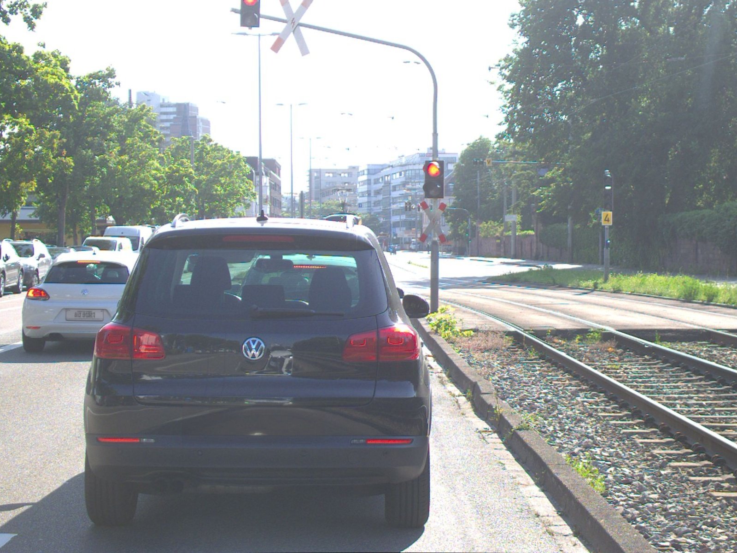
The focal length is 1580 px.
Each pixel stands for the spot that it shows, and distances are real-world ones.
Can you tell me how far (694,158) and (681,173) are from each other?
119 centimetres

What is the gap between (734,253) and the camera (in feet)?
196

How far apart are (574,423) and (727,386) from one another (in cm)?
407

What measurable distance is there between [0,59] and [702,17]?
3324 centimetres

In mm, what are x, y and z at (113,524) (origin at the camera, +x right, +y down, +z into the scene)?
(-1314, 1271, 8146)

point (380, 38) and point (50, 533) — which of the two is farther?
point (380, 38)

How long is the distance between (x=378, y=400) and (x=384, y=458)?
28 centimetres

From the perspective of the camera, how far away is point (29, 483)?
32.7ft

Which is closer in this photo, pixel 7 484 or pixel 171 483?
pixel 171 483

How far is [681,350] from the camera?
23.1m

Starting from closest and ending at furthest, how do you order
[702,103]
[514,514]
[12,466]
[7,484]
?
[514,514]
[7,484]
[12,466]
[702,103]

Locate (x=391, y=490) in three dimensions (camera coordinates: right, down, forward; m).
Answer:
(0.11, 1.06, 7.88)

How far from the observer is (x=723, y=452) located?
37.5ft

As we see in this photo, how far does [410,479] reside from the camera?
7.74 m

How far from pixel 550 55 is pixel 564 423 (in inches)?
2479

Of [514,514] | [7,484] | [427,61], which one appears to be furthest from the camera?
[427,61]

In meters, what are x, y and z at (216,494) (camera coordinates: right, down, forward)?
(-0.76, 1.07, 7.84)

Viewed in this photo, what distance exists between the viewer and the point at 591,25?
71.5m

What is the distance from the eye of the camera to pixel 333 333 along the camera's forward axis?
7.70 metres

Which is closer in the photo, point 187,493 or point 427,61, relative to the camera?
point 187,493

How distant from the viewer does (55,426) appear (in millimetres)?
13028

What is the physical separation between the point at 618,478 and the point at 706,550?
2280 millimetres

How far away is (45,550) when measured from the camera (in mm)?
7833
